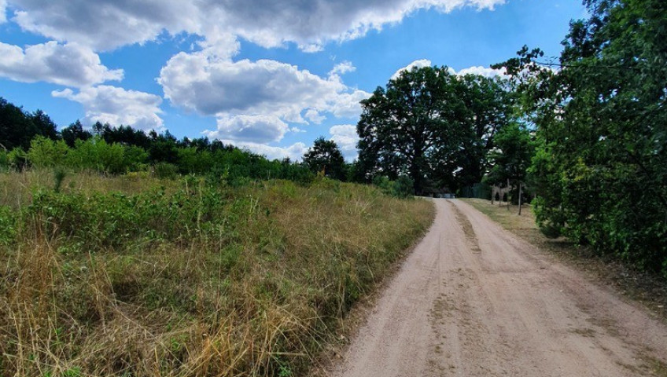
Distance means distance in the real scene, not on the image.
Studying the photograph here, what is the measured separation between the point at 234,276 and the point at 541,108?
6.24 metres

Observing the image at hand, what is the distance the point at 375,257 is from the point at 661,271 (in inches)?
213

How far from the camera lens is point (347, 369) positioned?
3219 millimetres

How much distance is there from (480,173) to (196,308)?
5020 cm

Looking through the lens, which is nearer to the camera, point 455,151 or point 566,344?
point 566,344

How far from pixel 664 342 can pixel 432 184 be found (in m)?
51.6

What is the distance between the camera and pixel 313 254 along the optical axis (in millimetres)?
5703

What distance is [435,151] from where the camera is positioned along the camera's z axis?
44500 mm

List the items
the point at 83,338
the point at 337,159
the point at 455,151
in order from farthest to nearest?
the point at 337,159 > the point at 455,151 > the point at 83,338

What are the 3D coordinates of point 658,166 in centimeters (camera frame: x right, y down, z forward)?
(518, -36, 518)

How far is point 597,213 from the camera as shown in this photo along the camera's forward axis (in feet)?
26.6

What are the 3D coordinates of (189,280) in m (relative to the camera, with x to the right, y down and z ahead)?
(-1.77, 1.14, 4.01)

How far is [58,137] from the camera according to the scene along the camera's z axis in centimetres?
5866

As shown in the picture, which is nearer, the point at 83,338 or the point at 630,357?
the point at 83,338

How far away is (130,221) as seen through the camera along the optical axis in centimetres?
519

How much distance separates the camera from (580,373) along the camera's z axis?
10.3ft

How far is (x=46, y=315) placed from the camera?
9.34 feet

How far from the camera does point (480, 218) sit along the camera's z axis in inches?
668

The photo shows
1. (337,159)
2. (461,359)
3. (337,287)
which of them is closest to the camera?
(461,359)

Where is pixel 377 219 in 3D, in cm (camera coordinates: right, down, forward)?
(136, 97, 1014)

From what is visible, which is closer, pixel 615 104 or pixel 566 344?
pixel 566 344

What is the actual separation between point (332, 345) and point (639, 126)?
539cm

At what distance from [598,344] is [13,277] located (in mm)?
6326
